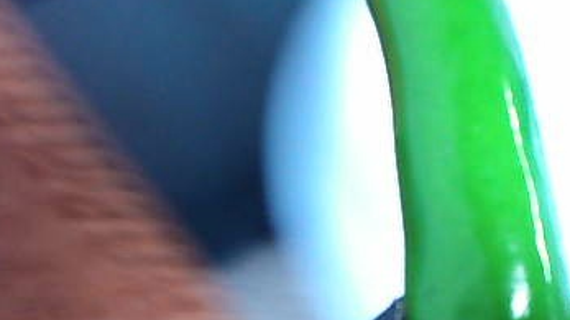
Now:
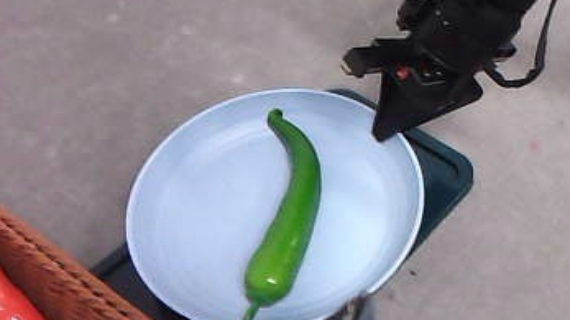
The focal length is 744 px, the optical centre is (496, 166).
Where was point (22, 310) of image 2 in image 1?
out of view
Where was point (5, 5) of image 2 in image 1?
out of view
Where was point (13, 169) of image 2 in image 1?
out of view
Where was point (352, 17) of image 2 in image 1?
out of view
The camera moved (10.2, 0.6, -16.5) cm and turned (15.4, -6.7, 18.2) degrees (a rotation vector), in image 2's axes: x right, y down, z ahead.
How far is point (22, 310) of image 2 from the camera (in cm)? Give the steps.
Same point in image 1: out of view, so can't triangulate
Depth ≈ 45.3 cm
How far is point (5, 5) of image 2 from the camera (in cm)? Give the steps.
Same point in image 1: out of view, so can't triangulate
Depth ≈ 70.6 cm
